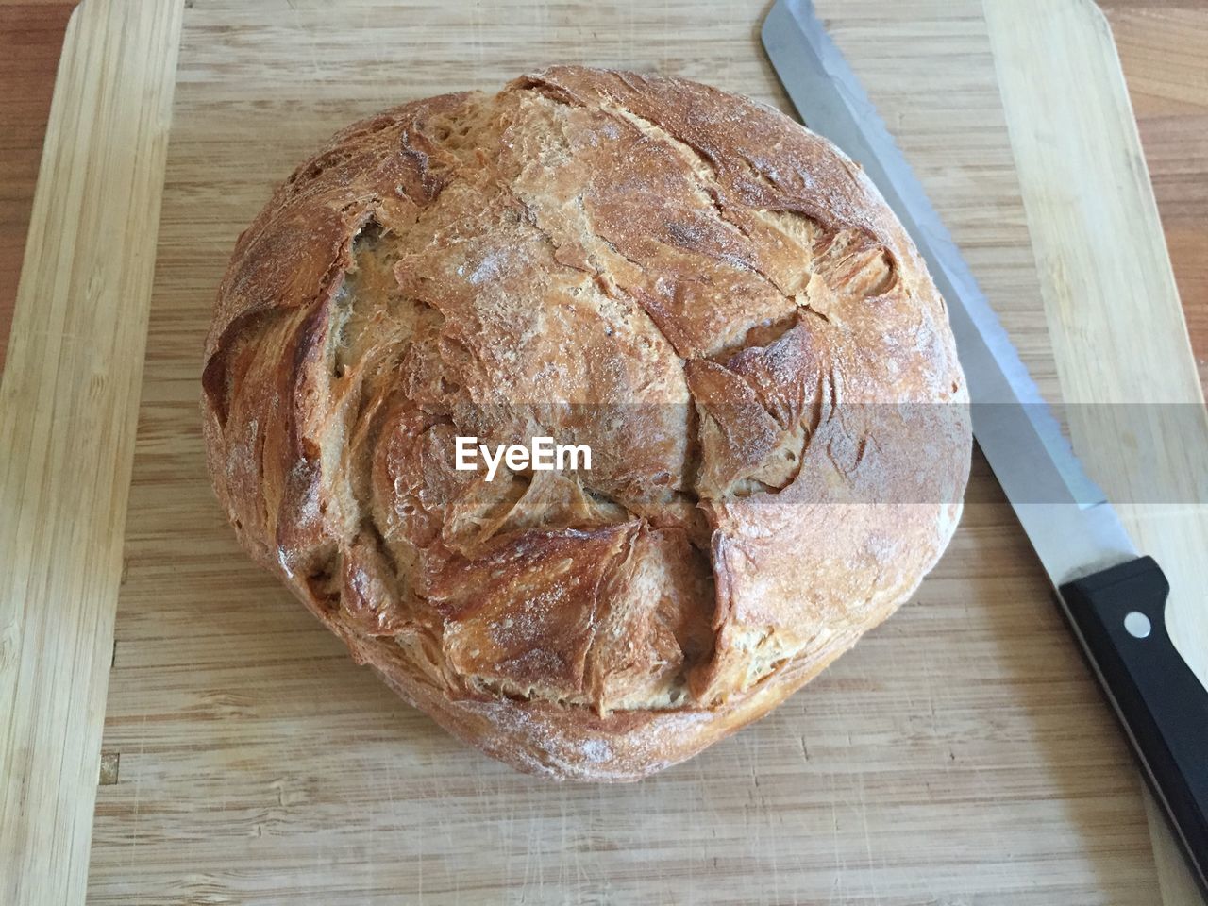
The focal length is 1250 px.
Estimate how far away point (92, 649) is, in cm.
44.2
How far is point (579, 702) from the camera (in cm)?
36.7
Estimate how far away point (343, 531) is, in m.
0.368
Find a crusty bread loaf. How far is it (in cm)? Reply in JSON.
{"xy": [620, 357], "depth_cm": 36.1}
